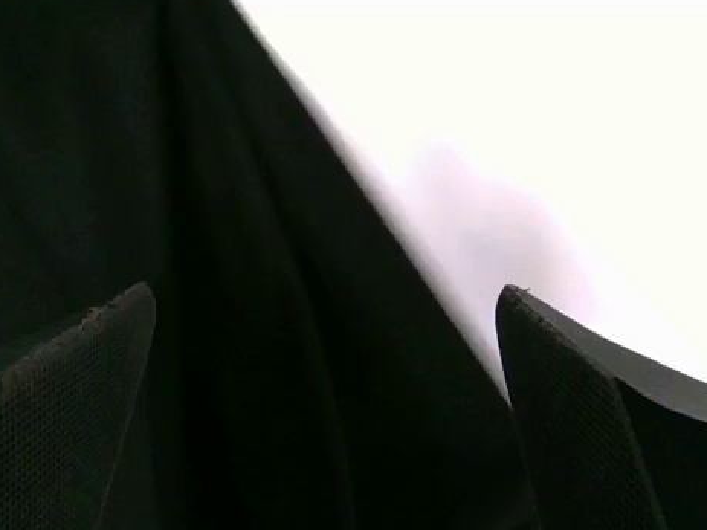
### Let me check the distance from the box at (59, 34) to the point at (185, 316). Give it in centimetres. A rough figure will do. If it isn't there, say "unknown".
unknown

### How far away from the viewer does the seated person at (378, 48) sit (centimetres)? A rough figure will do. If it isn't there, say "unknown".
unknown

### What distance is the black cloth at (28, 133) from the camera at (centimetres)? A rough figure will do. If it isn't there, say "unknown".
18 cm

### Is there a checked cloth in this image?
no

